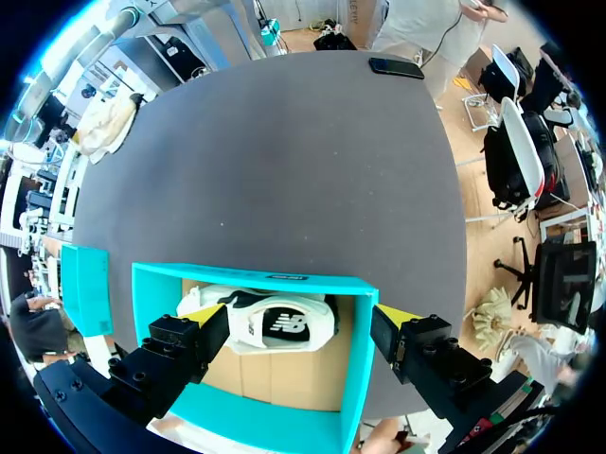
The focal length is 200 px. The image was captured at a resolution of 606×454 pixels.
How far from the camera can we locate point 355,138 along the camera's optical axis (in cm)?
36.7

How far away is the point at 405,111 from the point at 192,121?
56.6 centimetres

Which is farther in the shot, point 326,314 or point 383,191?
point 383,191

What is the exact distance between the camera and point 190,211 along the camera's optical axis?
15.76 inches

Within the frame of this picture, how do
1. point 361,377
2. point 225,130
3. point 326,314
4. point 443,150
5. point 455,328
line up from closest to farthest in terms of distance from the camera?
1. point 361,377
2. point 326,314
3. point 455,328
4. point 443,150
5. point 225,130

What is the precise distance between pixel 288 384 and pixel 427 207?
17.17 inches

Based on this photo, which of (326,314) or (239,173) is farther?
(239,173)

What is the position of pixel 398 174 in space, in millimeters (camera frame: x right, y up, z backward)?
(187, 111, -344)

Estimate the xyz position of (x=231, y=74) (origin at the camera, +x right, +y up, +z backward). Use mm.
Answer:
(-223, 505, -464)

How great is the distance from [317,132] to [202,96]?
0.422 meters

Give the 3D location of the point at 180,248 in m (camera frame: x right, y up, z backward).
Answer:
(-0.272, -0.037, -0.392)

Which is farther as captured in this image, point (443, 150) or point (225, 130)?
point (225, 130)

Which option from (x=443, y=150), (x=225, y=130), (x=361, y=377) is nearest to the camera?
(x=361, y=377)

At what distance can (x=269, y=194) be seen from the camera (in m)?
0.375

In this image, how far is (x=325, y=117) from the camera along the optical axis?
1.261ft

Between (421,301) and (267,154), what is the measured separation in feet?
1.372

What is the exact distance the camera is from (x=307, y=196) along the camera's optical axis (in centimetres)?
36.3

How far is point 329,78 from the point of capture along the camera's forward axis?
0.403 m

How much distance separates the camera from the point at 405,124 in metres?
0.356

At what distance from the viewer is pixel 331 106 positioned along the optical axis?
387 millimetres

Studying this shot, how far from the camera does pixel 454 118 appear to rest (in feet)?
3.518

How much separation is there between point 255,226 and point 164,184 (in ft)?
0.997

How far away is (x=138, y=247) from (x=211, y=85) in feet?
1.778
